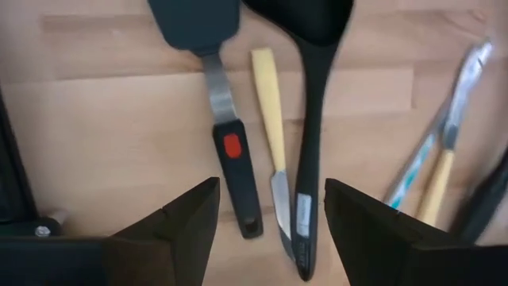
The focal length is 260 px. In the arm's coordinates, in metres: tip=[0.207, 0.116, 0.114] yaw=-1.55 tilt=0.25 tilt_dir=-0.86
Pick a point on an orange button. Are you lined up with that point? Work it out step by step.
Orange button: pixel (232, 140)
Going straight down, the gripper lands at: (240, 142)
Error right in the image ≈ -0.007 m
Error up in the image ≈ 0.002 m
Image right, in the arm's axes = (cos(yaw), sin(yaw)) = (cos(-1.55), sin(-1.55)) = (0.021, -1.000)
Image up, in the arm's axes = (-sin(yaw), cos(yaw)) = (1.000, 0.021)
Move = error right × image right + error up × image up = -0.007 × (0.021, -1.000) + 0.002 × (1.000, 0.021) = (0.002, 0.007) m
Target = tip + move = (0.207, 0.116) + (0.002, 0.007) = (0.209, 0.123) m
Distance to move = √(0.002² + 0.007²) = 0.007 m
Lined up (within 0.02 m)? 0.007 < 0.02, so yes
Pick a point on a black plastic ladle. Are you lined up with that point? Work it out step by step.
Black plastic ladle: pixel (313, 20)
Going straight down, the gripper lands at: (240, 142)
Error right in the image ≈ 0.060 m
Error up in the image ≈ 0.097 m
Image right, in the arm's axes = (cos(yaw), sin(yaw)) = (cos(-1.55), sin(-1.55)) = (0.021, -1.000)
Image up, in the arm's axes = (-sin(yaw), cos(yaw)) = (1.000, 0.021)
Move = error right × image right + error up × image up = 0.060 × (0.021, -1.000) + 0.097 × (1.000, 0.021) = (0.098, -0.058) m
Target = tip + move = (0.207, 0.116) + (0.098, -0.058) = (0.305, 0.058) m
Distance to move = √(0.098² + (-0.058)²) = 0.114 m
Lined up (within 0.02 m)? 0.114 ≥ 0.02, so no
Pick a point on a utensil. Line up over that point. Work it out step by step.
Utensil: pixel (263, 62)
Going straight down, the gripper lands at: (240, 142)
Error right in the image ≈ 0.022 m
Error up in the image ≈ 0.065 m
Image right, in the arm's axes = (cos(yaw), sin(yaw)) = (cos(-1.55), sin(-1.55)) = (0.021, -1.000)
Image up, in the arm's axes = (-sin(yaw), cos(yaw)) = (1.000, 0.021)
Move = error right × image right + error up × image up = 0.022 × (0.021, -1.000) + 0.065 × (1.000, 0.021) = (0.065, -0.021) m
Target = tip + move = (0.207, 0.116) + (0.065, -0.021) = (0.272, 0.095) m
Distance to move = √(0.065² + (-0.021)²) = 0.068 m
Lined up before moving (within 0.02 m)? 0.068 ≥ 0.02, so no
